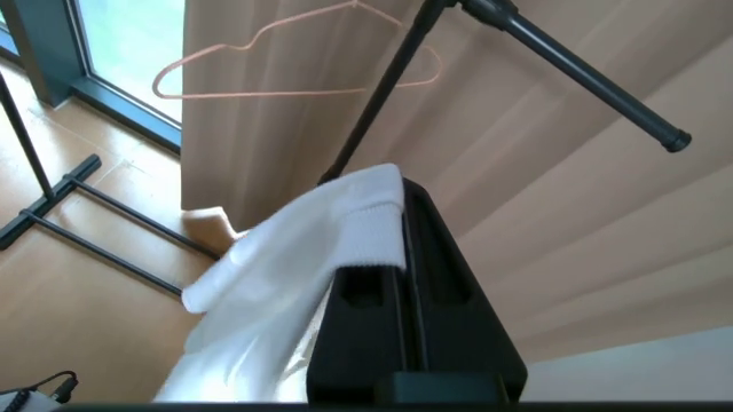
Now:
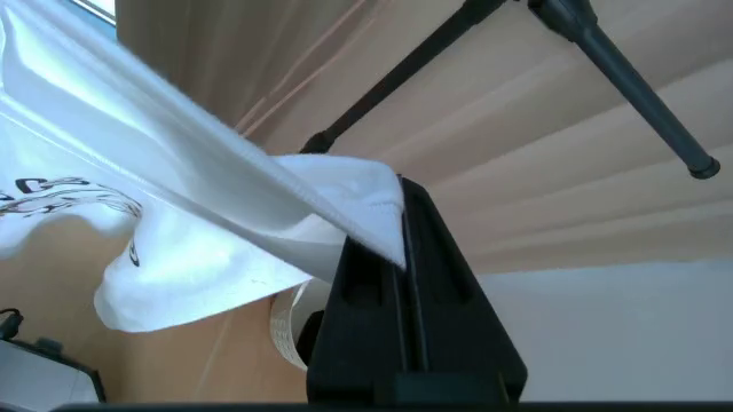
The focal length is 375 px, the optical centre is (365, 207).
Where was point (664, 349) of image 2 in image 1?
out of view
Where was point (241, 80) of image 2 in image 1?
[276, 163]
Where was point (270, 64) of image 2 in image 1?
[300, 145]
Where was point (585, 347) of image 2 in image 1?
out of view
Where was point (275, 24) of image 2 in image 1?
[302, 108]
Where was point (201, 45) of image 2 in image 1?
[244, 133]
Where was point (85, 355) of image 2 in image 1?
out of view
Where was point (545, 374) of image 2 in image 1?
out of view
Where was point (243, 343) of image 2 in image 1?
out of view
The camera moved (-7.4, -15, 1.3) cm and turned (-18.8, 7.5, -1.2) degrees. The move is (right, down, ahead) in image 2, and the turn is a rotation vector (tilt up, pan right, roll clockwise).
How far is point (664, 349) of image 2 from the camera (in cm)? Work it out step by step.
Match in image 1: out of view, so can't triangulate
Depth by eye ≈ 93.4 cm
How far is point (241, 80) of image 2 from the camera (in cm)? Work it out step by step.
Match in image 1: (276, 163)
Lens distortion: small
With the camera's turn undone = (276, 163) rotated by (18.8, -7.5, 1.2) degrees = (212, 20)
Shift in y = 20 - 80 = -60 px
Pixels from centre = 20 - 207 = -187 px
Depth = (focal length · move down - pixels from centre · move ahead) / shift = (375 · (-15) - (-187) · 1.3) / (-60) = (-5625 - (-243.1)) / (-60) = -5381.9 / (-60) = 89.7 cm
